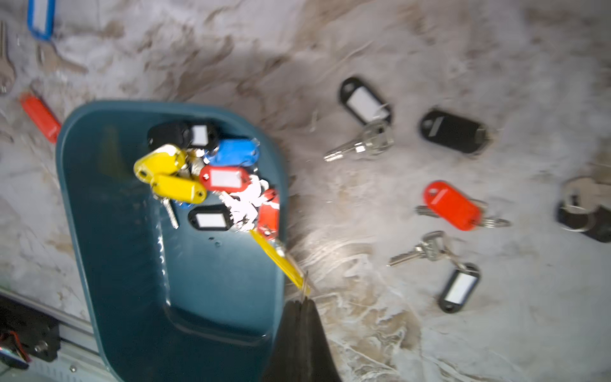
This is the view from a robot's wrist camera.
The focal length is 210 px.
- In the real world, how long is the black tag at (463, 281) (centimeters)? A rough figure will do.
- 5 cm.
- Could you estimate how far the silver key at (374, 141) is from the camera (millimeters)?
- 172 mm.
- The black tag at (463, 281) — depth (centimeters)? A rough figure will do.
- Estimated at 19 cm.
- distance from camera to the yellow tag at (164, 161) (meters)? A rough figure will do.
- I'd estimate 0.19 m.
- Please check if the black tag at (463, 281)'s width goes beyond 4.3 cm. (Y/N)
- N
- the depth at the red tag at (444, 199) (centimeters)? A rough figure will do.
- Somewhere near 17 cm.
